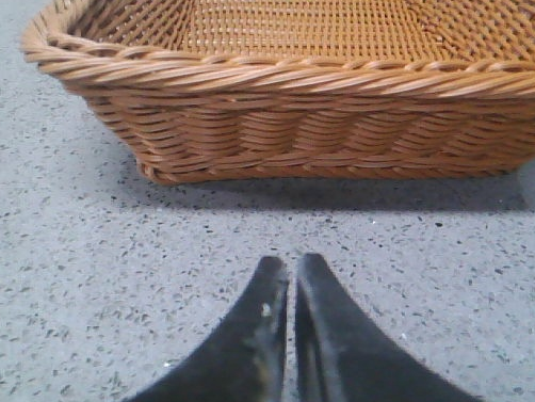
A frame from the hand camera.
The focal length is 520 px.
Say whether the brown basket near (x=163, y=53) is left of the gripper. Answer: yes
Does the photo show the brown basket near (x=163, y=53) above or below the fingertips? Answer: above
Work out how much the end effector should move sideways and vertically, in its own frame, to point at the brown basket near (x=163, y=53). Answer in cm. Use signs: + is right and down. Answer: -4.0, -4.6
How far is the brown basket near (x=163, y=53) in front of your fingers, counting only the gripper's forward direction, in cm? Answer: 7.8
